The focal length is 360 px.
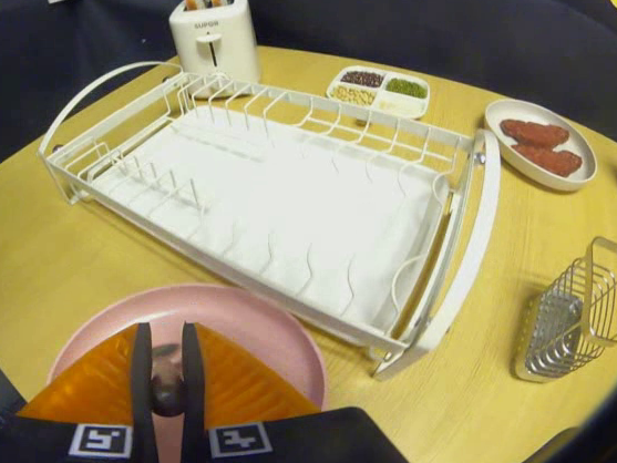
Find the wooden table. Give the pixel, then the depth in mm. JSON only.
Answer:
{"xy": [7, 260], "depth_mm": 294}

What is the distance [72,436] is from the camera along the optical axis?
5.7 centimetres

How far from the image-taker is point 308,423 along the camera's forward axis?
0.08 m

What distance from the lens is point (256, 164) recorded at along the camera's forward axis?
40.1 centimetres

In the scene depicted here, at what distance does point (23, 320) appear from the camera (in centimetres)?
25.1

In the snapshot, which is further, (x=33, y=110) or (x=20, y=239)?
(x=33, y=110)

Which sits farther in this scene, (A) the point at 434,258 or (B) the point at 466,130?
(B) the point at 466,130

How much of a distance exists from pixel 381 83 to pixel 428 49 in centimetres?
19.9

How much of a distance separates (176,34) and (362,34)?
15.71 inches

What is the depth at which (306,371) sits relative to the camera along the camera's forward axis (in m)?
0.23

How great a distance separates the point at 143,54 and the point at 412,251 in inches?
35.27

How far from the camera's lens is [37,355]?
23.1 cm

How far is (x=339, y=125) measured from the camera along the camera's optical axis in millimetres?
455

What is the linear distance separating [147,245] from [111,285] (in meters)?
0.06

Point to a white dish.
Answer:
[538,145]

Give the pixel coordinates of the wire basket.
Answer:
[577, 309]

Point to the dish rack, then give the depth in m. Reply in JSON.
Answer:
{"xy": [271, 205], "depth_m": 0.355}

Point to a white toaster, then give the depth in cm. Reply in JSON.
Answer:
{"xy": [215, 33], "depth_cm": 42.1}

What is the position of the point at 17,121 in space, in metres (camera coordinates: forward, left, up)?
(0.659, 0.720, 0.317)

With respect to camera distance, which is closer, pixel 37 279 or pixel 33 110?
pixel 37 279

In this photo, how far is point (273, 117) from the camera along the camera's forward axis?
48.4cm

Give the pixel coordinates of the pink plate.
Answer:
(228, 328)

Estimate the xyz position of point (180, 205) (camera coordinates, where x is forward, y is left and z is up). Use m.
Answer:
(0.358, 0.132, 0.030)
